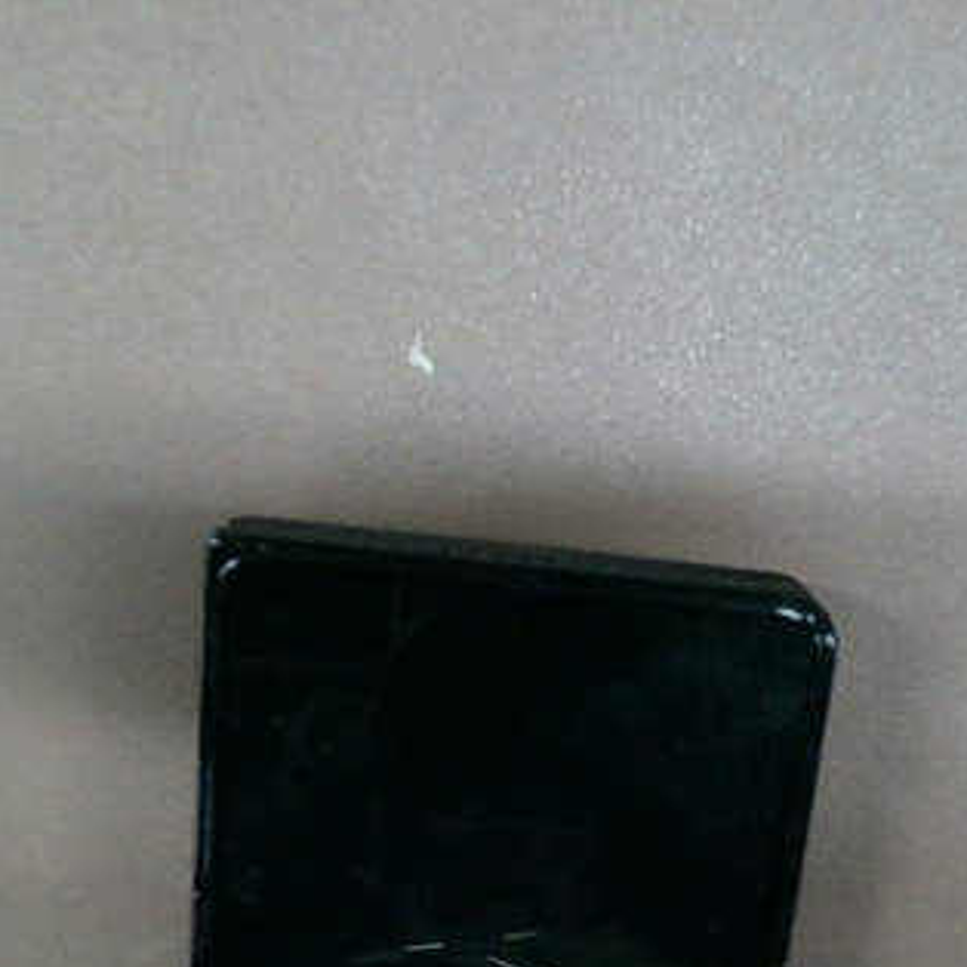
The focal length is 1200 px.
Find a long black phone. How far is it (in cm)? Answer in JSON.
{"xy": [491, 953], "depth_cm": 13.4}
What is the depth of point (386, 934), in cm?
13.4
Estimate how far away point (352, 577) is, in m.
0.127
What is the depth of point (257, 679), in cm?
13.0
